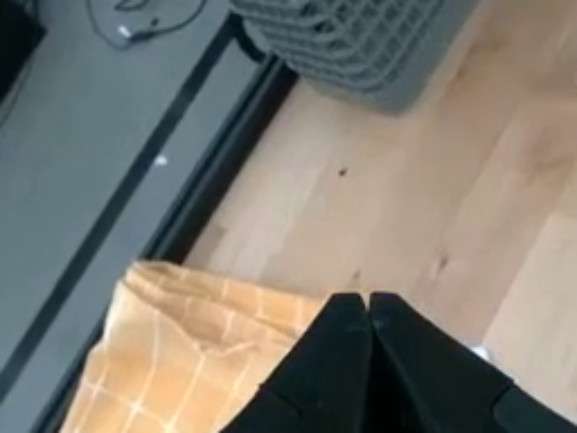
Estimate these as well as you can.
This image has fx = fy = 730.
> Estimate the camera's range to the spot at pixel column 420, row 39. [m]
0.43
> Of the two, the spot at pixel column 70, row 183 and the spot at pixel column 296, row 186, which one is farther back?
spot at pixel column 70, row 183
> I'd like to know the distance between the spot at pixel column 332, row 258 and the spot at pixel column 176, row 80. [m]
1.56
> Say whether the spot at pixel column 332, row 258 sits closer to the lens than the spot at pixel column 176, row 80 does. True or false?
true
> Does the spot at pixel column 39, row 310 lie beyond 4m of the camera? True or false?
false
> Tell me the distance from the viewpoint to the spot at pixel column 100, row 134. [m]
1.99
